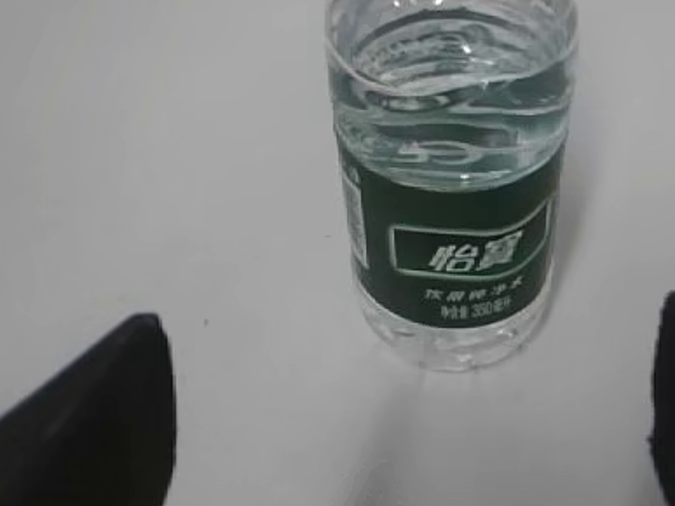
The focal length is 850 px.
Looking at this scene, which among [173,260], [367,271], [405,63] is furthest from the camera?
[173,260]

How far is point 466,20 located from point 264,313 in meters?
0.130

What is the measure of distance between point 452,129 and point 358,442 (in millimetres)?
99

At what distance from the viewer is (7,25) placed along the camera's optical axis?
15.78 inches

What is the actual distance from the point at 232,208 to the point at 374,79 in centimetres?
13.2

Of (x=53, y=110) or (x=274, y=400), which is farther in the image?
(x=53, y=110)

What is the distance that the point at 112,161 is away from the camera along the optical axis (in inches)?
13.14

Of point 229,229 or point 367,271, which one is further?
point 229,229

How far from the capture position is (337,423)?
25.0 cm

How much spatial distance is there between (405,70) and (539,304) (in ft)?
0.307

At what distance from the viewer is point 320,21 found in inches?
15.18

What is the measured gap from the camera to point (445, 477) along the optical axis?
236 mm

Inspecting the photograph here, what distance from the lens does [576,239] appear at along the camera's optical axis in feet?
0.941

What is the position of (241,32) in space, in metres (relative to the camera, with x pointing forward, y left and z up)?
(0.385, 0.043, 0.099)

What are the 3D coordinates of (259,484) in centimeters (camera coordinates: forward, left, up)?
(24.0, 2.0, -6.2)

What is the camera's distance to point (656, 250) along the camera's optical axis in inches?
11.04

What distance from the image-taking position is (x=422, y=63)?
18.5cm

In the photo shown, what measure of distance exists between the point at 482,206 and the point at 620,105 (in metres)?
0.159

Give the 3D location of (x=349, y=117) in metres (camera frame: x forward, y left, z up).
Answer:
(0.201, -0.003, 0.032)

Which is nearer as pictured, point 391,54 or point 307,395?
point 391,54

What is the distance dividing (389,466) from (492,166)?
0.092 meters

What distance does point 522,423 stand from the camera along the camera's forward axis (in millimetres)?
244

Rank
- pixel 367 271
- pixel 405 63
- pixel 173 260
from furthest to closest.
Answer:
pixel 173 260, pixel 367 271, pixel 405 63
